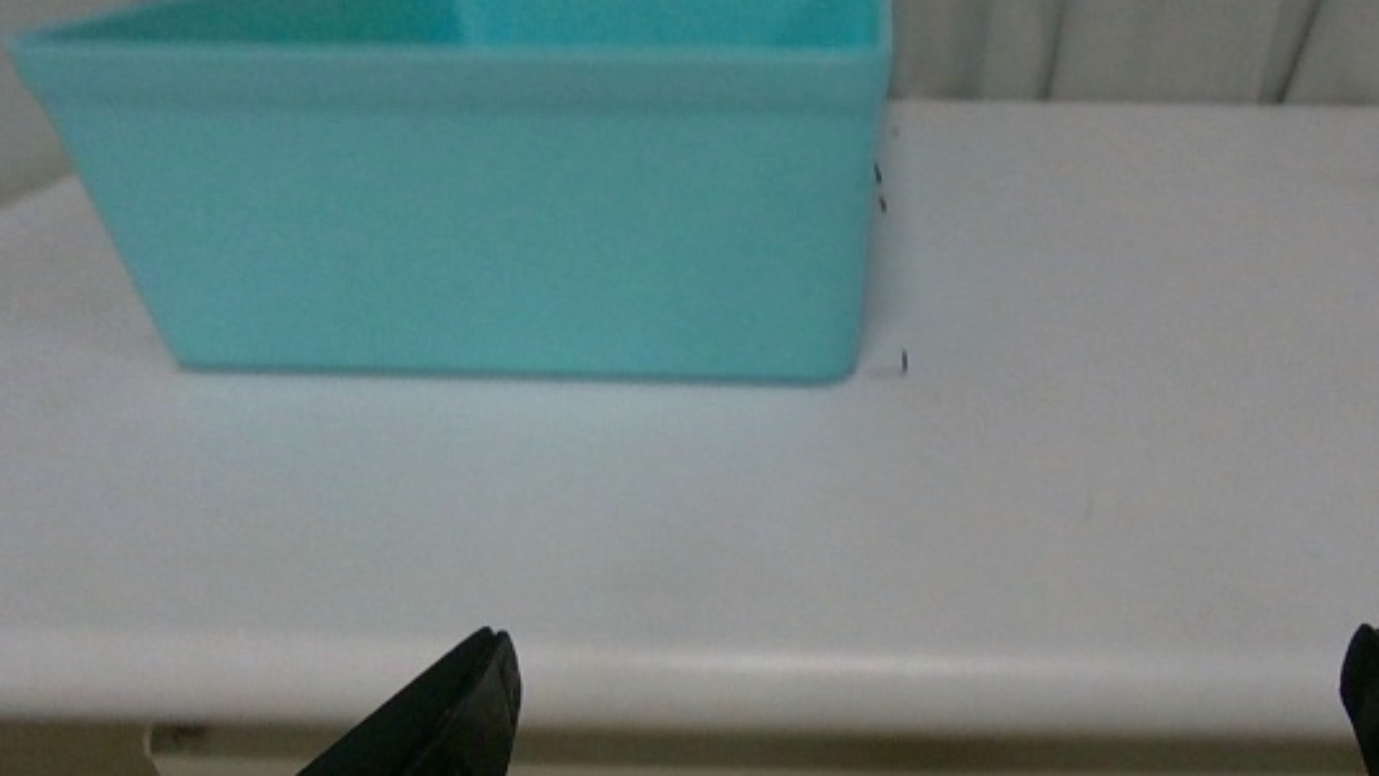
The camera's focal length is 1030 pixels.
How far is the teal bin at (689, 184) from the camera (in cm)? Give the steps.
Physical span ≈ 25.4 cm
Edge pixels: (67, 147), (871, 155)
Apparent span = sqrt((871 - 67)^2 + (155 - 147)^2) = 804 px
Depth = focal length * physical span / apparent span = 1030 * 25.4 / 804 = 32.5 cm
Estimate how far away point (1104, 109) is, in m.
0.650
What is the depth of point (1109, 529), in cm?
30.6
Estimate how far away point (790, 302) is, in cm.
34.9
